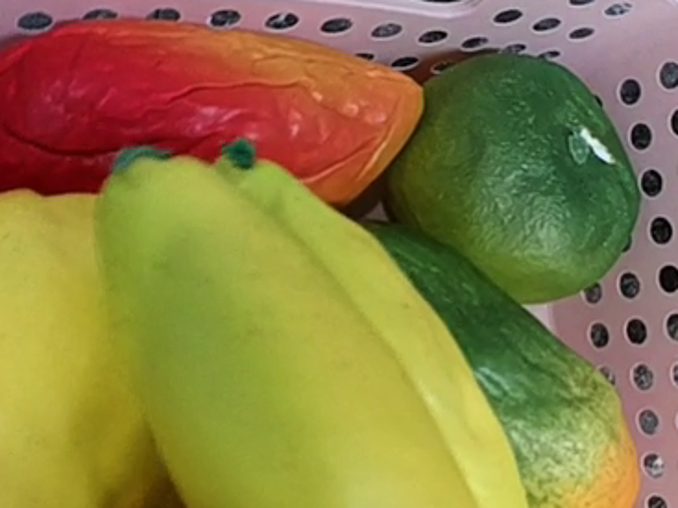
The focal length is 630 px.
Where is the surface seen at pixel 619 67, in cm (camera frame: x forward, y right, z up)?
(18.0, 8.7, 6.0)

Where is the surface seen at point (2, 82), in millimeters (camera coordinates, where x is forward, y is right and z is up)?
(111, -67, 34)

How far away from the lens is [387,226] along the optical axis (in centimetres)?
15.6

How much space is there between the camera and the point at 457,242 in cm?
15.8

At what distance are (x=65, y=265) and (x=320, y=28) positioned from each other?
96 millimetres

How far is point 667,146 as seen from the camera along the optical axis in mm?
169

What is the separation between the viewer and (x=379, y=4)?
15.0 cm

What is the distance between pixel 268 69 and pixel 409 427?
0.298 feet

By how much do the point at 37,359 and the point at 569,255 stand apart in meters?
0.128

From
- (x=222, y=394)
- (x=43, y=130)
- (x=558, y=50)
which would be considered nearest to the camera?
(x=222, y=394)

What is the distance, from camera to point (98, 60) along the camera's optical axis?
115mm

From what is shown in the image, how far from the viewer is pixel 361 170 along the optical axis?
151 millimetres

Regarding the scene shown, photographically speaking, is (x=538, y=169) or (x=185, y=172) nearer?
(x=185, y=172)

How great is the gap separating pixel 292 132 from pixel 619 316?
0.123 metres

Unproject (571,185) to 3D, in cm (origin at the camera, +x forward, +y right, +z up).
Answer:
(15.4, 5.9, 1.8)

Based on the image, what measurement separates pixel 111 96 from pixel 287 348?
2.99 inches

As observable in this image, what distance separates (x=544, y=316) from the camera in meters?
0.213

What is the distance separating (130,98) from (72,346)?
2.19 inches

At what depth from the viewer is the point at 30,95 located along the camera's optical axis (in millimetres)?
111

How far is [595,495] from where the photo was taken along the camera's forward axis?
0.133 metres

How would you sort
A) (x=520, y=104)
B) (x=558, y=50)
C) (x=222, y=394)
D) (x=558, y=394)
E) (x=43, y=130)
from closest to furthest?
(x=222, y=394) < (x=43, y=130) < (x=558, y=394) < (x=520, y=104) < (x=558, y=50)

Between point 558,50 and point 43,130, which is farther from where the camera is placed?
point 558,50
